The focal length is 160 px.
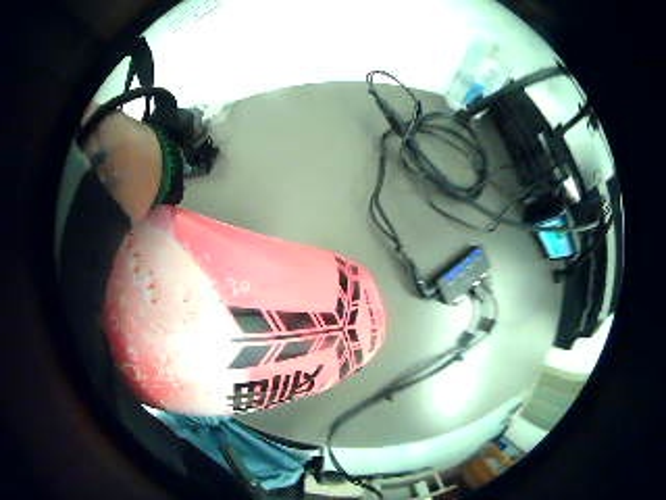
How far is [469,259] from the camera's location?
6.20 inches

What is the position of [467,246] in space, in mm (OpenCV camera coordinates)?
(174, 8, 174)

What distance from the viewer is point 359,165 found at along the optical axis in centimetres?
20.0

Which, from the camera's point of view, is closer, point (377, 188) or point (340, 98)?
point (377, 188)

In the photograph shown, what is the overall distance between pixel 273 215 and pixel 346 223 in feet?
0.319

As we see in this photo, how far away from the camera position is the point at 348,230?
18.9cm

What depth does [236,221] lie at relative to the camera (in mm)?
202

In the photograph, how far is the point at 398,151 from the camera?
0.199m

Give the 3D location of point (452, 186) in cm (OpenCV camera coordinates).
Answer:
(15.4, -7.3, 17.4)

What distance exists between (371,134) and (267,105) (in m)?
0.230

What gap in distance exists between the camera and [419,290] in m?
0.163

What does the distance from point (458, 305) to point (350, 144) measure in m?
0.270

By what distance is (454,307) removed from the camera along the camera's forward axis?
0.543 ft

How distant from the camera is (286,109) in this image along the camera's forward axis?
0.230m

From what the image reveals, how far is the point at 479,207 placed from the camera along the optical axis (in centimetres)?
17.9

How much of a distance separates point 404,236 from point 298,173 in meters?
0.164

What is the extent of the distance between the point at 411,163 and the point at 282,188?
184 mm

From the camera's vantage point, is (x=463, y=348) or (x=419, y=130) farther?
(x=419, y=130)

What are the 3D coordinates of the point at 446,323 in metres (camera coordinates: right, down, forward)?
(0.142, 0.109, 0.163)

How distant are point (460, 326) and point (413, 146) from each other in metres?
0.252
